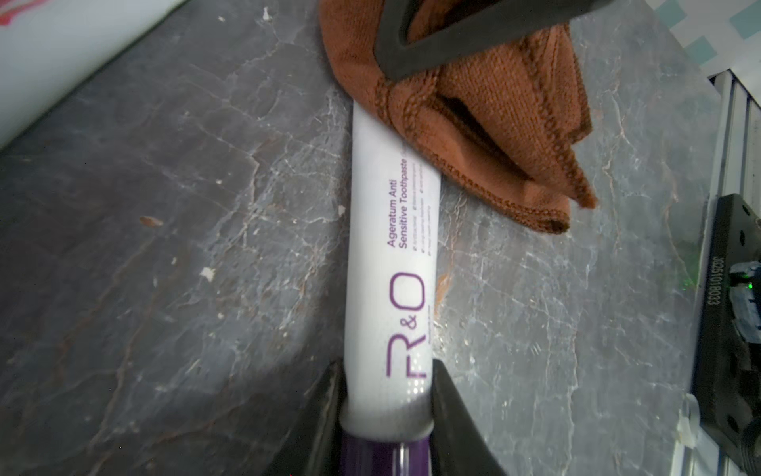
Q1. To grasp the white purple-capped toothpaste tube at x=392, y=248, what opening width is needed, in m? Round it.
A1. 0.03 metres

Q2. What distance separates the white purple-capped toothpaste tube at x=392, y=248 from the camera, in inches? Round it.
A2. 4 inches

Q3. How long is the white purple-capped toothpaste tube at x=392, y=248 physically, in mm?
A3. 101 millimetres

